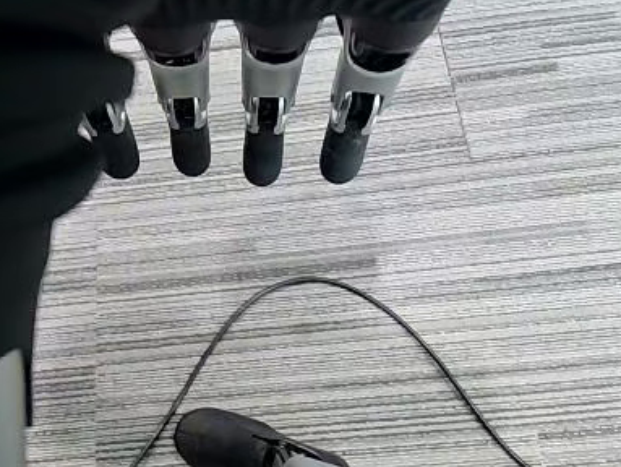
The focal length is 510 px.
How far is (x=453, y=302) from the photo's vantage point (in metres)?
0.583

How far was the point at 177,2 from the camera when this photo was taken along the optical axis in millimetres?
80

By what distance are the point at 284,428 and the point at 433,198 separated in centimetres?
31.1

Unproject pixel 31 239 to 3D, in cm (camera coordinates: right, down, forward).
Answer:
(-3.3, 0.0, 5.8)

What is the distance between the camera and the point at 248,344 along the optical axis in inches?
21.51

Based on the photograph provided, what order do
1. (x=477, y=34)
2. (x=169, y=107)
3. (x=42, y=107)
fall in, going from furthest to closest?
(x=477, y=34) > (x=169, y=107) > (x=42, y=107)

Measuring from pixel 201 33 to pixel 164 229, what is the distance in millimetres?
489

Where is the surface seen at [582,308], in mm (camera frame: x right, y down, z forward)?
(283, 83, 592)

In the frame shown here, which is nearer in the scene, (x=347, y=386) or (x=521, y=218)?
(x=347, y=386)

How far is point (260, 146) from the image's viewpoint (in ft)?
0.621

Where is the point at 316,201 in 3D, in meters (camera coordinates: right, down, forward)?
(0.006, -0.036, 0.616)

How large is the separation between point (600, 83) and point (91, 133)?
2.302ft

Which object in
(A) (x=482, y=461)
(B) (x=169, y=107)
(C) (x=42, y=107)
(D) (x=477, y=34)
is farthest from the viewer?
(D) (x=477, y=34)

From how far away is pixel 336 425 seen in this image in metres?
0.523

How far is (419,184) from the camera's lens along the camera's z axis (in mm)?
634

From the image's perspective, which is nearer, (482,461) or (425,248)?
(482,461)

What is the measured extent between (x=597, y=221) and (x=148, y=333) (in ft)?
1.676

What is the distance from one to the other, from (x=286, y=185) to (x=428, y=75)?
228mm

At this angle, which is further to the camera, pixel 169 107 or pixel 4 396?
pixel 169 107

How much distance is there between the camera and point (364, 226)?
0.609 meters

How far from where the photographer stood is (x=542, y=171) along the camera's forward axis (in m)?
0.649

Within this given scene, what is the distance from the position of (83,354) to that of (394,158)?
0.426 m

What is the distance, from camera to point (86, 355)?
1.717 ft
